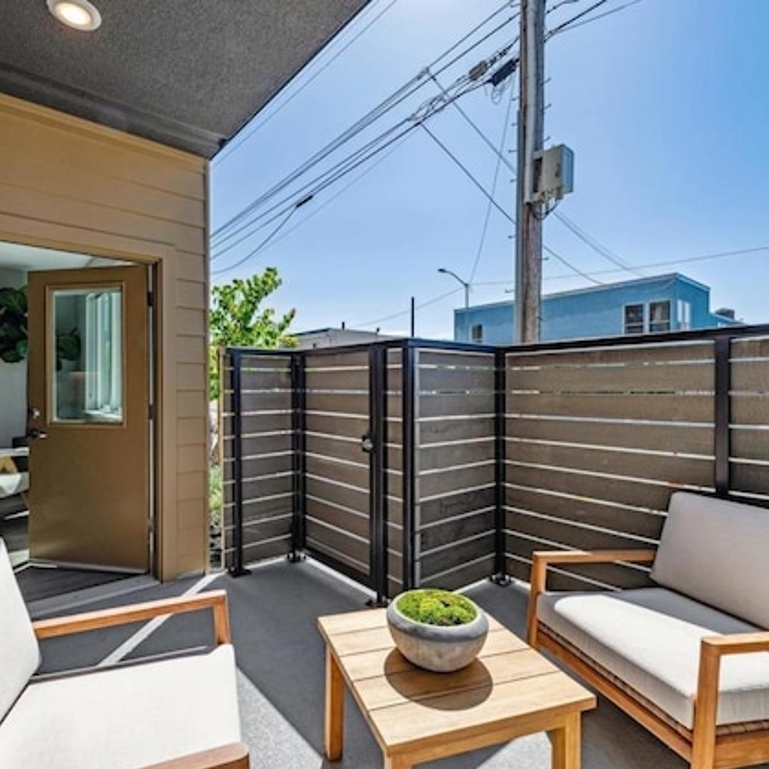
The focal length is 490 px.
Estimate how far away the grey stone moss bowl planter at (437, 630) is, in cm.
143.8
